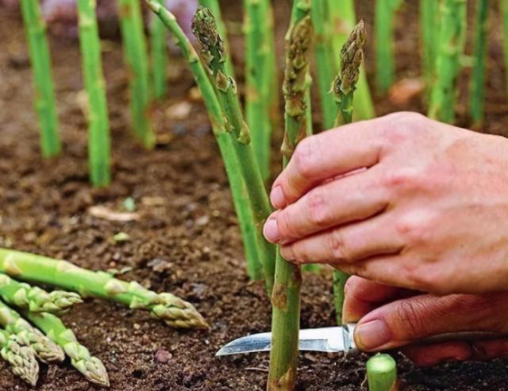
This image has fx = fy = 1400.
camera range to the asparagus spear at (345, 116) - 70.0 centimeters.
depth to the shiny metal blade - 74.1 centimeters.
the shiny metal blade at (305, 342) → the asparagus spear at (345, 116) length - 12.5 centimeters.
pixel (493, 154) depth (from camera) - 65.1 centimeters.
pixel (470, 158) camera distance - 64.1 centimeters.
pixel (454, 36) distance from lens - 93.0 centimeters.
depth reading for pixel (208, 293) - 84.5 centimeters.
